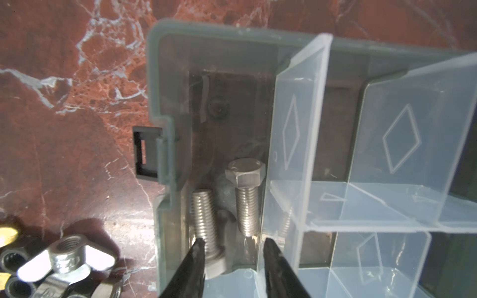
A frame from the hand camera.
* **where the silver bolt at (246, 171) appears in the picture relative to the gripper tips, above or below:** above
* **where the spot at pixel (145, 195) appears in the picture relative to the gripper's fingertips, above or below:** above
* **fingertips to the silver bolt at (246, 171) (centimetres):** 4.0
